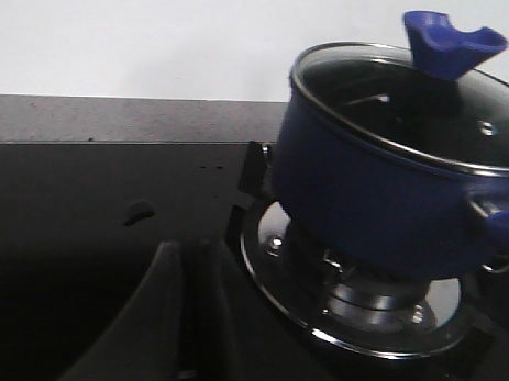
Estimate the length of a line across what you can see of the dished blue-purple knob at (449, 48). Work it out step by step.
Real span ≈ 3.2 cm
Endpoints: (440, 78), (455, 29)
Span in pixels = √((455 - 440)² + (78 - 29)²) = 51 px
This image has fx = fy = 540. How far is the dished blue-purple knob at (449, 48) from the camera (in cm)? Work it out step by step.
Distance from the camera = focal length × real span / span in pixels = 540 × 3.2 / 51 = 33.9 cm
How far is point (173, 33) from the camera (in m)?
0.573
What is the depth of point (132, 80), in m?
0.593
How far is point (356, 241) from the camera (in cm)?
32.5
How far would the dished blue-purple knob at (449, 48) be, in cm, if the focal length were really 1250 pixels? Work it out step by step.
Distance from the camera = focal length × real span / span in pixels = 1250 × 3.2 / 51 = 78.4 cm
